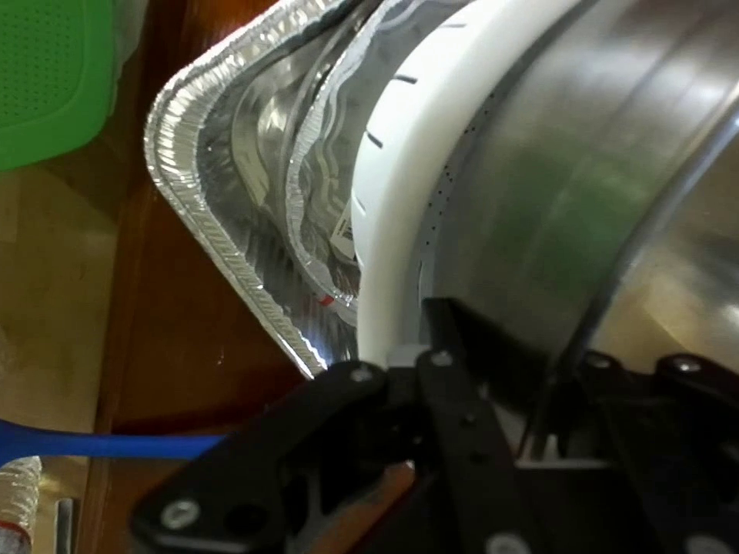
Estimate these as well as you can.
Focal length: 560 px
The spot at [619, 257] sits 11 cm from the camera.
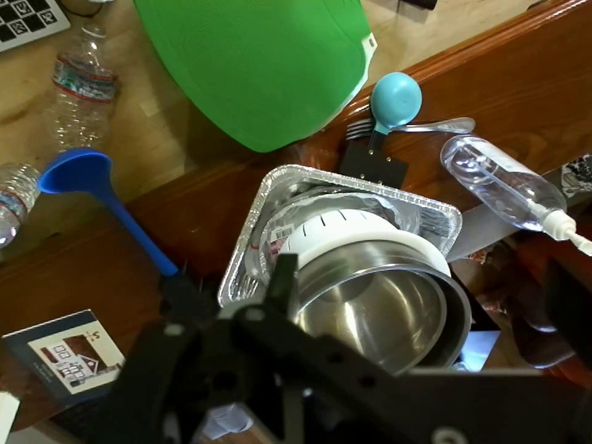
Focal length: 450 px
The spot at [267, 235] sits 65 cm from the camera.
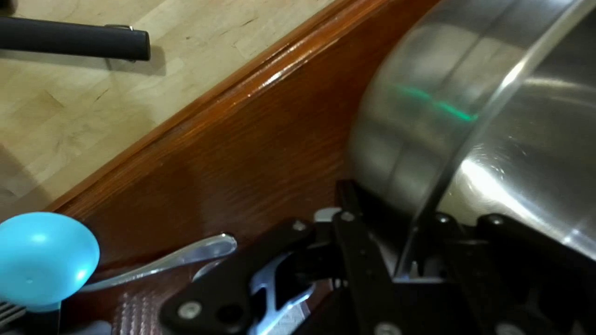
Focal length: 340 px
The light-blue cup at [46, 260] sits 24 cm from the camera.
